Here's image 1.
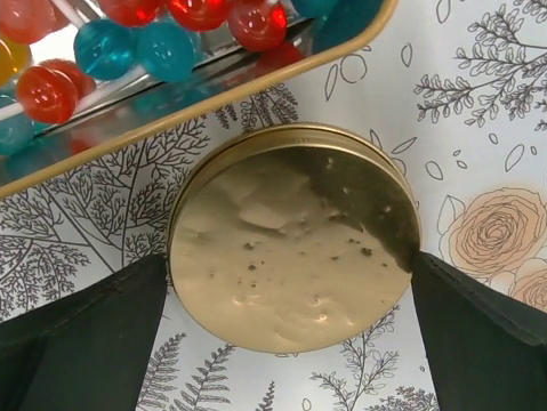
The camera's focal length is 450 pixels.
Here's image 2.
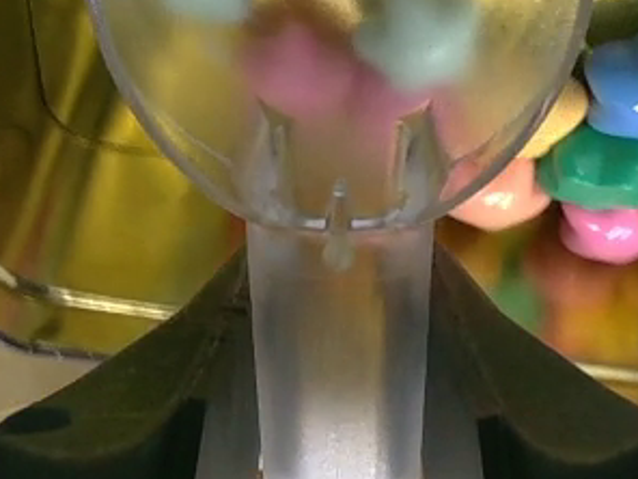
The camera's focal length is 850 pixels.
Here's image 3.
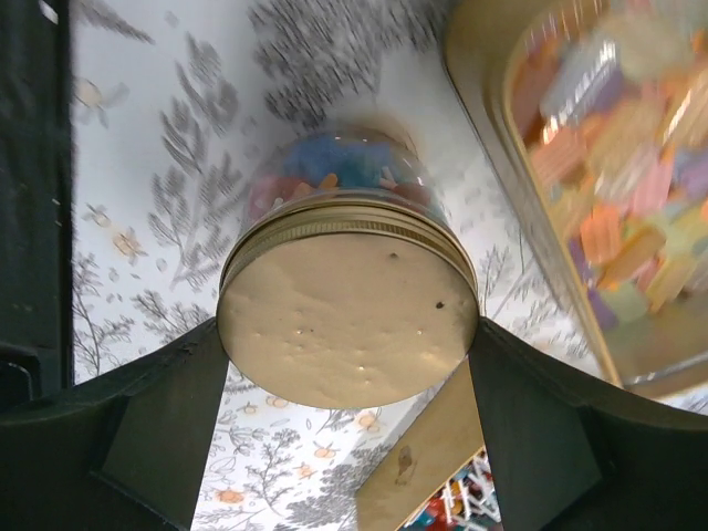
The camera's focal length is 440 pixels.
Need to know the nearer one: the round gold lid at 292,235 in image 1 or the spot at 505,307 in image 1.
The spot at 505,307 in image 1
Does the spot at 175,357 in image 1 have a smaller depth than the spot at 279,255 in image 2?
Nope
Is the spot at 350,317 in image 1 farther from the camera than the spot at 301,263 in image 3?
Yep
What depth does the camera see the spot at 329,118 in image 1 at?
13 centimetres
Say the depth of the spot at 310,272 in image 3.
12 centimetres
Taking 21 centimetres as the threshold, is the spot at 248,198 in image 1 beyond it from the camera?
Nope
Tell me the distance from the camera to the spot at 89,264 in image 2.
17 centimetres
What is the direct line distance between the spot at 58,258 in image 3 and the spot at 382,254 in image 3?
16 centimetres
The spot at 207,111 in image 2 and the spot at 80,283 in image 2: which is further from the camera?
The spot at 80,283 in image 2
